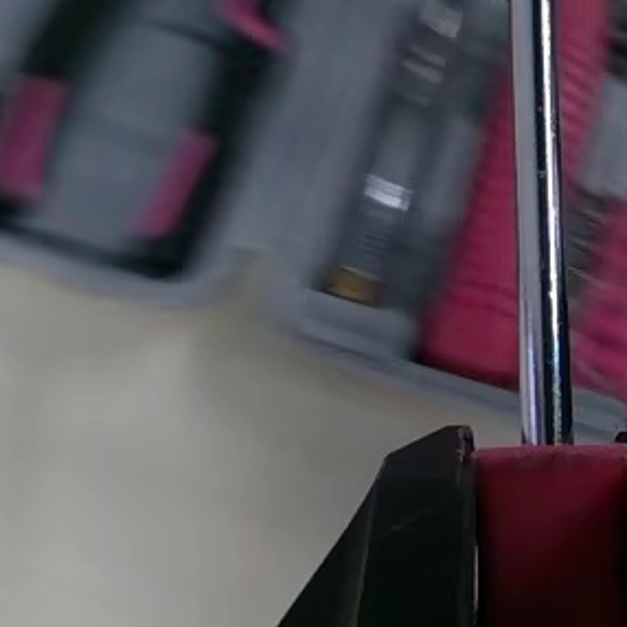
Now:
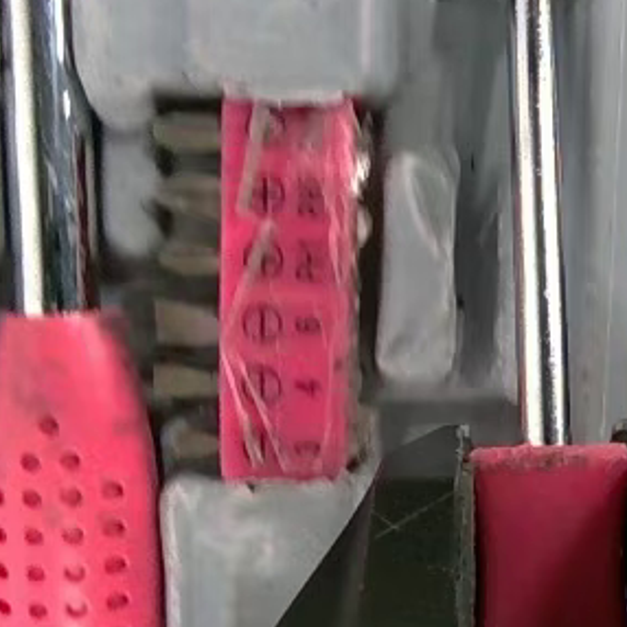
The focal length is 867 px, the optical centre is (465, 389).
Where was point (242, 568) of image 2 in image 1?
out of view
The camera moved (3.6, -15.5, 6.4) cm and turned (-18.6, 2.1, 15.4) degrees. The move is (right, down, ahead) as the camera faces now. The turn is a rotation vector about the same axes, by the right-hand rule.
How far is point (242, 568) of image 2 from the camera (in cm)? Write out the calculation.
In image 1: out of view, so can't triangulate
Depth: about 11.3 cm
